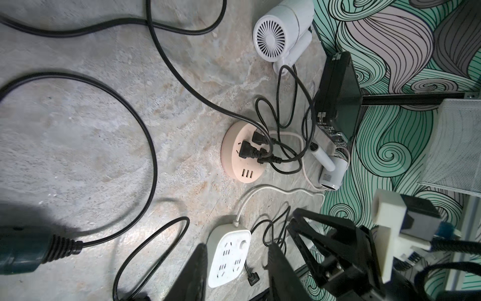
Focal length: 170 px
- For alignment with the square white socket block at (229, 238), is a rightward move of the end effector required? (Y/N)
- N.
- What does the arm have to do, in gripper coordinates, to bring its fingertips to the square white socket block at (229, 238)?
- 1.4 cm left / 18.0 cm down / 14.6 cm forward.
